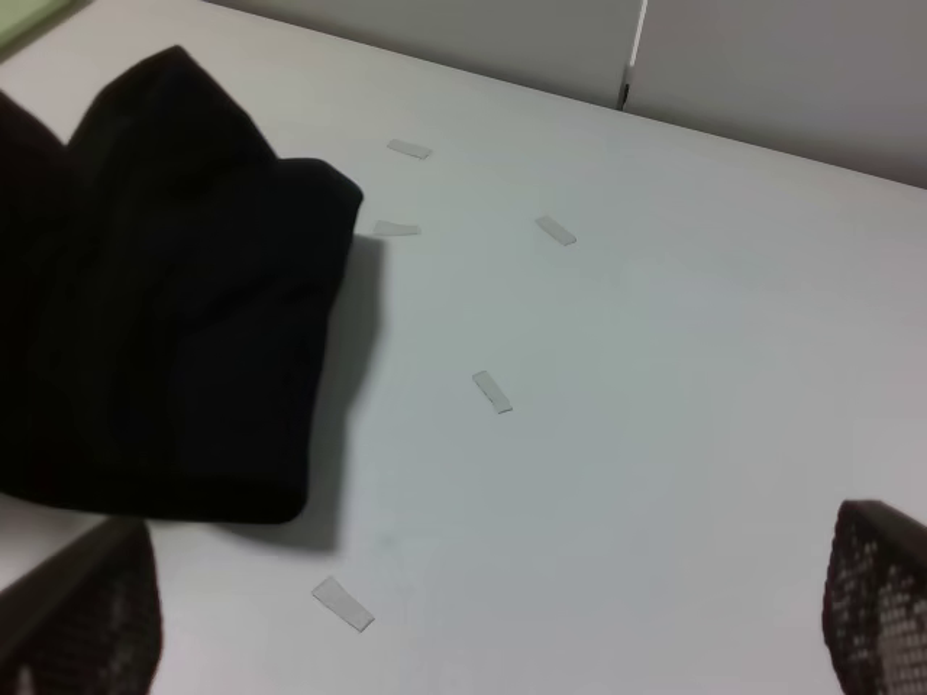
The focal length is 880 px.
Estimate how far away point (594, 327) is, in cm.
53.2
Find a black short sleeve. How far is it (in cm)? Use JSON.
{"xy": [161, 320], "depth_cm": 44.1}
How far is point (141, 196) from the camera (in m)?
0.458
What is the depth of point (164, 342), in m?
0.439
